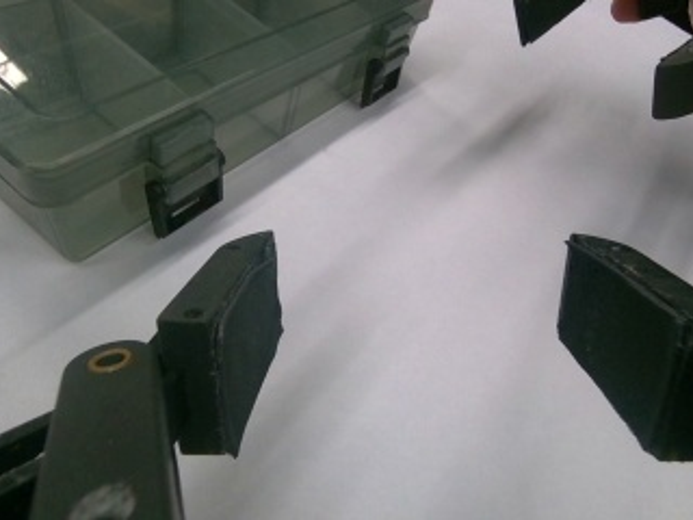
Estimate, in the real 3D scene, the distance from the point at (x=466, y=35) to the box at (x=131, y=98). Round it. 9 in
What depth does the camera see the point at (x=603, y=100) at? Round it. 12 in
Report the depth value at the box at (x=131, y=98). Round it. 6 in
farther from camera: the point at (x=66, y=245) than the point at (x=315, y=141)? Nope
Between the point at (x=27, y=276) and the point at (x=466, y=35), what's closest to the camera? The point at (x=27, y=276)
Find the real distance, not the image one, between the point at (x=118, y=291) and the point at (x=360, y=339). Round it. 3 in
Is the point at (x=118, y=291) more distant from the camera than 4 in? Yep
